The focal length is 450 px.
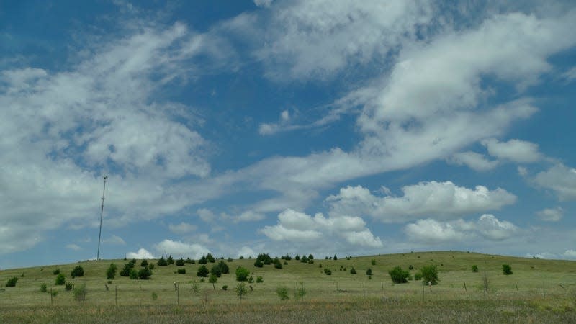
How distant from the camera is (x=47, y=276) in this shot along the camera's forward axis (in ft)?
262

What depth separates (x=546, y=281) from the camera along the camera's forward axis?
217ft

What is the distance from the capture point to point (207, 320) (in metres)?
28.1

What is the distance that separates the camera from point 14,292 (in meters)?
56.5

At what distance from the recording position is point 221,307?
37.0 metres

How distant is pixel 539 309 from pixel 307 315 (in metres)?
17.5

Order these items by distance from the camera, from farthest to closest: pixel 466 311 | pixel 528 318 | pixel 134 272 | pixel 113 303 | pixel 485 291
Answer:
1. pixel 134 272
2. pixel 485 291
3. pixel 113 303
4. pixel 466 311
5. pixel 528 318

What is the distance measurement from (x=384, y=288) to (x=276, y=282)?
17.9 meters

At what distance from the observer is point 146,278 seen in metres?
76.1

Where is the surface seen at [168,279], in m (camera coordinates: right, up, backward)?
(-20.02, -19.78, -74.81)

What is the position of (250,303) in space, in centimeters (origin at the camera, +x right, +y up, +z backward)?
(-341, -1300, -4094)

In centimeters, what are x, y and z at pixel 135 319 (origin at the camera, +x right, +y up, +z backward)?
(-1000, -1028, -2909)

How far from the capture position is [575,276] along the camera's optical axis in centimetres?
7294

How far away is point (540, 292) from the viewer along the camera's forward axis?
5062cm

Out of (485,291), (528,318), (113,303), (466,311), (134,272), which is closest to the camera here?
(528,318)

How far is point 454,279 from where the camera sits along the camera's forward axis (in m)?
79.5

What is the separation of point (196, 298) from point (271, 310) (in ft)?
56.6

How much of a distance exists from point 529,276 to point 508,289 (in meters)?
21.6

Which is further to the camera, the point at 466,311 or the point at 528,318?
the point at 466,311

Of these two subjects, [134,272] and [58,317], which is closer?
[58,317]

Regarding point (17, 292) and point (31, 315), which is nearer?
point (31, 315)

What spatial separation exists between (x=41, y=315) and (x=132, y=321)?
26.6 feet

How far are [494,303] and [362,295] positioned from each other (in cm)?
1634
